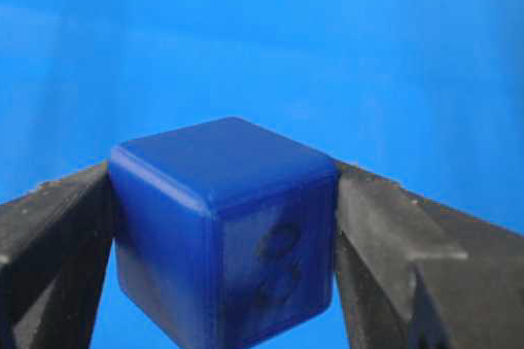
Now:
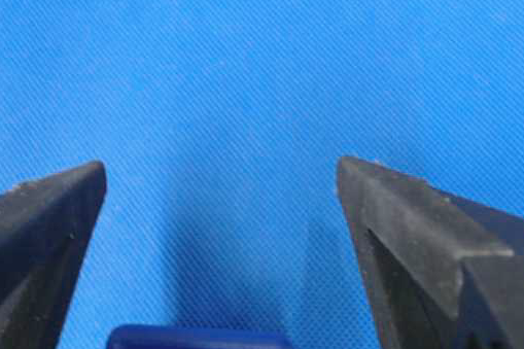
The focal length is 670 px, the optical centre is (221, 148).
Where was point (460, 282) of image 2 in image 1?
on the gripper
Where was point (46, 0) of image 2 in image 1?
[108, 130]
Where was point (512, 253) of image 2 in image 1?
on the gripper
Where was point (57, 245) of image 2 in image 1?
on the gripper
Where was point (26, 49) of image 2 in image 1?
[98, 148]
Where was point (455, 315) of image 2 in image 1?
on the gripper
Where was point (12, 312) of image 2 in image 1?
on the gripper
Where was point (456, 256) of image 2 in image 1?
on the gripper
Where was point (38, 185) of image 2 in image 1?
on the gripper
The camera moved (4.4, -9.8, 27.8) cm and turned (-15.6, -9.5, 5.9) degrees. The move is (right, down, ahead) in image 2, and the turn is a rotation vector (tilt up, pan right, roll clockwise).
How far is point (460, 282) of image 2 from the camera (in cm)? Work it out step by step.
In image 1: it moves with the camera, so can't triangulate
Estimated depth ~ 9.5 cm
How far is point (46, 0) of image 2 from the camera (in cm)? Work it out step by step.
In image 1: (108, 130)
Lens distortion: small
Without the rotation = (108, 130) rotated by (15.6, 9.5, -5.9) degrees = (207, -51)
Disparity in x = 207 - 46 = 161 px
Pixels from centre = 207 - 221 = -14 px
Depth = (focal length * move right - pixels from centre * move ahead) / disparity = (670 * 4.4 - (-14) * 27.8) / 161 = (2948 - (-389.2)) / 161 = 3337.2 / 161 = 20.7 cm
